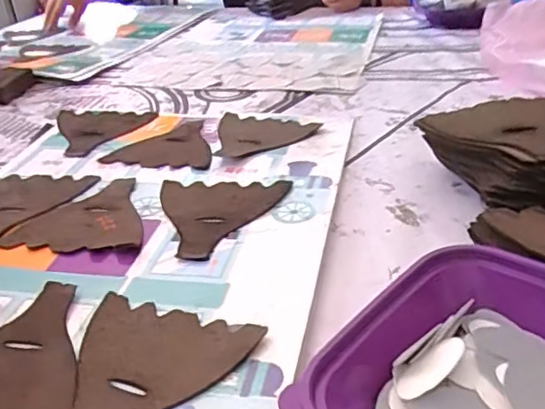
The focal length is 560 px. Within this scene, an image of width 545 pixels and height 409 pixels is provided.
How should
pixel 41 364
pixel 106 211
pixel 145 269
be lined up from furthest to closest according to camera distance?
pixel 106 211 → pixel 145 269 → pixel 41 364

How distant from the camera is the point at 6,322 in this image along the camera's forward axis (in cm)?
41.8

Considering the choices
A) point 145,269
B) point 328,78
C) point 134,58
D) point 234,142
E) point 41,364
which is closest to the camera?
point 41,364

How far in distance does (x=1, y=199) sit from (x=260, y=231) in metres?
0.278

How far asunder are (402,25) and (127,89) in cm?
54.8

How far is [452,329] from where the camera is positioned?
35.2cm

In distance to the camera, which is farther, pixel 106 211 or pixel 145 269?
pixel 106 211

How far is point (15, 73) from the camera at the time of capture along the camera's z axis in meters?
0.867

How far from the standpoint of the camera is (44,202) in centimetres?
56.6

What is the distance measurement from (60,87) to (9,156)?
0.769 ft

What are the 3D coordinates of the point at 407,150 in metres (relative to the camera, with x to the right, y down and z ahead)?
(0.151, -0.061, 0.627)

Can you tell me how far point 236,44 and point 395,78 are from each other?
1.084ft

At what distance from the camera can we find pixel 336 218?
1.669 ft

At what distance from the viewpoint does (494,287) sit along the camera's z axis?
368 mm

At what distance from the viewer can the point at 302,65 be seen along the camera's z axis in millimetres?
909

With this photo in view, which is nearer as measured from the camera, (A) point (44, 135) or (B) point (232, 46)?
(A) point (44, 135)

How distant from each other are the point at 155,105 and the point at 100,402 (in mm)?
515

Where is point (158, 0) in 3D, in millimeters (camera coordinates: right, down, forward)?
(-283, -508, 1397)

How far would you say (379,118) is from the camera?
27.81 inches

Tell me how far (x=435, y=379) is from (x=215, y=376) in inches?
5.28

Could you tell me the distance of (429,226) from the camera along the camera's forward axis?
0.504m

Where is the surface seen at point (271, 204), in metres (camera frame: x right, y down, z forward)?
(-0.001, 0.000, 0.530)

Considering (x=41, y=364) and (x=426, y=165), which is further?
(x=426, y=165)
